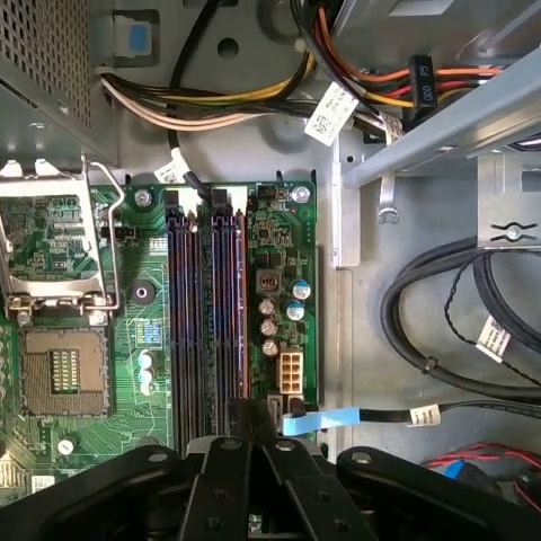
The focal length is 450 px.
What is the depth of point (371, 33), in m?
0.158
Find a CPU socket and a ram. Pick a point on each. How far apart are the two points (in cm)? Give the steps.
CPU socket: at (64, 373), depth ≈ 21.0 cm
Ram: at (240, 306), depth ≈ 19.6 cm
Gap in the image plane ≈ 8.9 cm
Depth gap = 21.0 − 19.6 = 1.4 cm
Straight-line distance = √(gap in the image plane² + depth gap²) = √(8.9² + 1.4²) = 9.0 cm
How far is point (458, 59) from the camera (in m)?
0.183
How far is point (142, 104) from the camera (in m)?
0.193
